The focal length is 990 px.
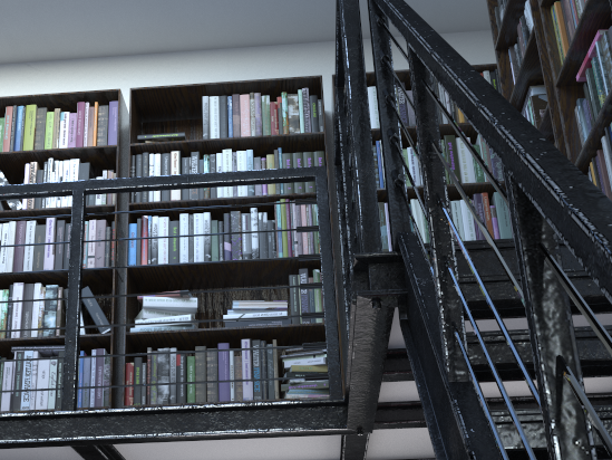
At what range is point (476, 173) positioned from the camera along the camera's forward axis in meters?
4.18

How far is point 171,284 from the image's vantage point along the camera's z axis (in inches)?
165

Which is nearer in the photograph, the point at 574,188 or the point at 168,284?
the point at 574,188

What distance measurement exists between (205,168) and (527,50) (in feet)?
4.98

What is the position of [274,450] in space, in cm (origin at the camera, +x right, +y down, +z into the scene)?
(-12, 81, 364)

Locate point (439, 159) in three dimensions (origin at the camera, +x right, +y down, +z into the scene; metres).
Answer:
(0.21, -0.11, 1.55)

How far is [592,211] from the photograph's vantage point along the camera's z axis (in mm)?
715

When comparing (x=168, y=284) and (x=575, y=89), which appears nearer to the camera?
(x=575, y=89)

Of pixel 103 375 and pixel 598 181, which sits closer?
pixel 598 181

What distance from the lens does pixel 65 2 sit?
14.4ft

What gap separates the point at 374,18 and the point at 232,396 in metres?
1.91

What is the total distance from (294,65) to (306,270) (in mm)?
1190

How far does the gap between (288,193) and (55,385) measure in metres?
1.22

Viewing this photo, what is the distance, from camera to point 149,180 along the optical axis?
135 inches

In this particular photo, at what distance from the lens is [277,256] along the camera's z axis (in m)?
4.03

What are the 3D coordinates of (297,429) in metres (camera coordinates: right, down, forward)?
(-0.03, 0.61, 3.04)

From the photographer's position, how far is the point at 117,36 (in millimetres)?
4631

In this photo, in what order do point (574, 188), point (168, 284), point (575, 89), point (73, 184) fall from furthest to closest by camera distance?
point (168, 284) > point (73, 184) > point (575, 89) > point (574, 188)

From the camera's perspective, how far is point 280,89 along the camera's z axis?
4431mm

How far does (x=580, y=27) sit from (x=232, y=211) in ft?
6.02

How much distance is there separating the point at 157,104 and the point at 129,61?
1.37 ft

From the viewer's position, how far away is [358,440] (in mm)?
3246

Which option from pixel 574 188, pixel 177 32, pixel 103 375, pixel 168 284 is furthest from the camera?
pixel 177 32
